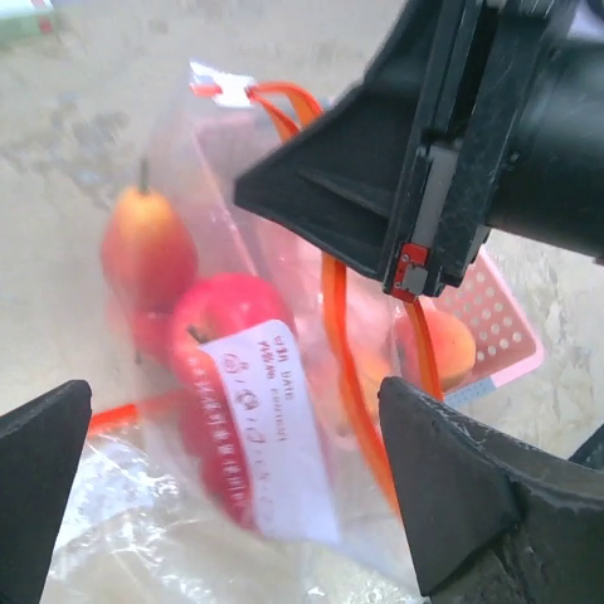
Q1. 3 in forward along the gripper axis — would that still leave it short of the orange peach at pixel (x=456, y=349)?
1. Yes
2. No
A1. 1.

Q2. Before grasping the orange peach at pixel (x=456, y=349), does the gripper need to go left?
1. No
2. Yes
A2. 1.

